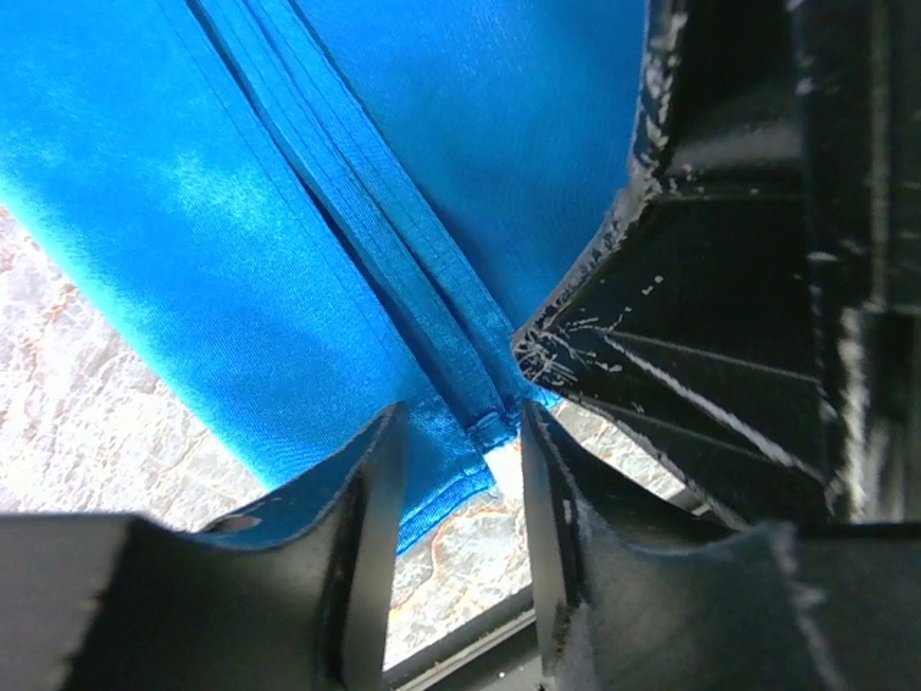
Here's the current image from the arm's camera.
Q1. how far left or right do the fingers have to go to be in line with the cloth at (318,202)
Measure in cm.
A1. left by 3.6 cm

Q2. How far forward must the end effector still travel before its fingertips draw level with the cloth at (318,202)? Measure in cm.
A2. 3.6 cm

